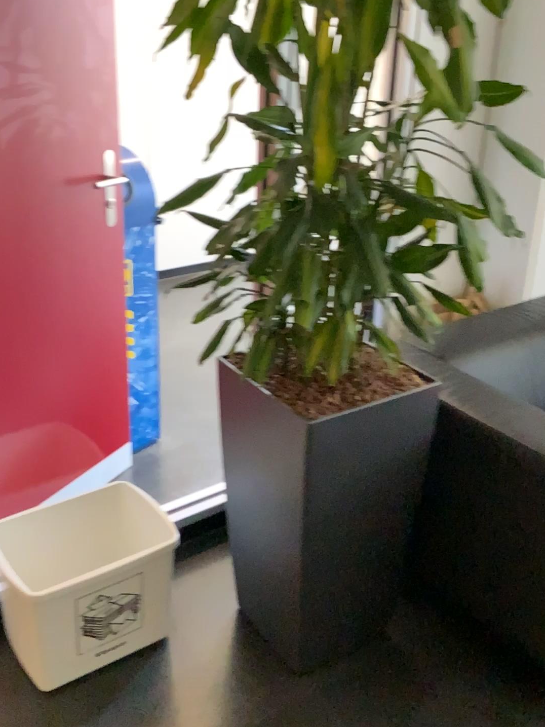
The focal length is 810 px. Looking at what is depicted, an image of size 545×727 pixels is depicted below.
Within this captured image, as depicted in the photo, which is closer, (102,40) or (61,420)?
(102,40)

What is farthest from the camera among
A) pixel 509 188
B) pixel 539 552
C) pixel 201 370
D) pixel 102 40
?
pixel 201 370

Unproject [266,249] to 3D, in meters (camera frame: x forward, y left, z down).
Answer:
(1.56, 0.01, -0.22)

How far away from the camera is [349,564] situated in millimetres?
2020

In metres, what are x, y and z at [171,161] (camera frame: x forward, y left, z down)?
(4.48, 0.57, -1.13)

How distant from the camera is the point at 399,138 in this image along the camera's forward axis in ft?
5.69

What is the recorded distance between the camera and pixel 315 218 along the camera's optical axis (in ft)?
5.04

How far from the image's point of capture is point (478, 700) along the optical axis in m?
2.01

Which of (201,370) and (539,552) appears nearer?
(539,552)

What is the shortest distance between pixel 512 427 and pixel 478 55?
4.14 feet

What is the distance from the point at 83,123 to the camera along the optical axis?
233 cm

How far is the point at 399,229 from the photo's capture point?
63.1 inches

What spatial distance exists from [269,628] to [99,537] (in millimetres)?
530

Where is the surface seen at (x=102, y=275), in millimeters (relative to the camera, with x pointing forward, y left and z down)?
(2620, 551, -285)

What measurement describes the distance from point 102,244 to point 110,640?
1.20m

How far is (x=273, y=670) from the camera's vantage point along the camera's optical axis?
2077 mm

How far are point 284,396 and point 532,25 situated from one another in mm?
1465

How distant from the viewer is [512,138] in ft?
8.38

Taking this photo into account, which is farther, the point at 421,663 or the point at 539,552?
the point at 421,663

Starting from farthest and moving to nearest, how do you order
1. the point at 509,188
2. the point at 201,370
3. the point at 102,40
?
the point at 201,370, the point at 509,188, the point at 102,40

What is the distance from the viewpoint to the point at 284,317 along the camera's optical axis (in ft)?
5.28

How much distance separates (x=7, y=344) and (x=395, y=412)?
1.11m

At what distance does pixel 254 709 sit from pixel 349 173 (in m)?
1.26
